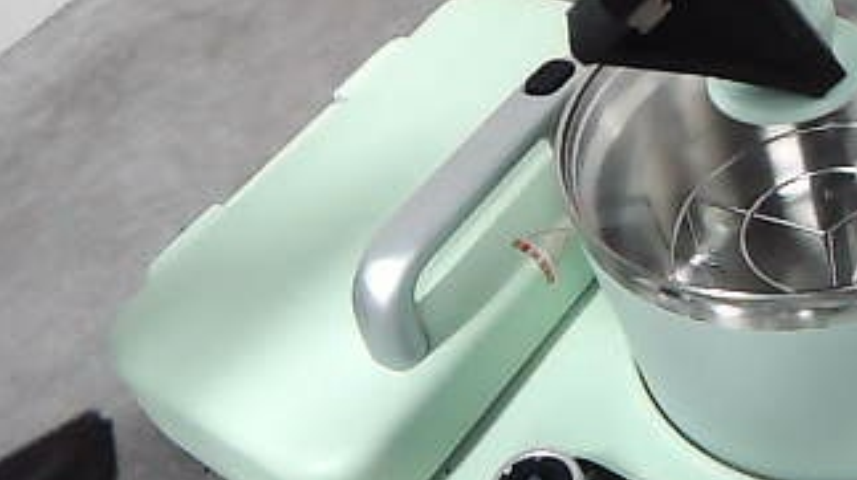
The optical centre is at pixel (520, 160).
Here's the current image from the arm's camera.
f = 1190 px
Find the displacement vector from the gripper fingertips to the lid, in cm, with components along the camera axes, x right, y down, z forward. [7.0, -1.2, 25.7]
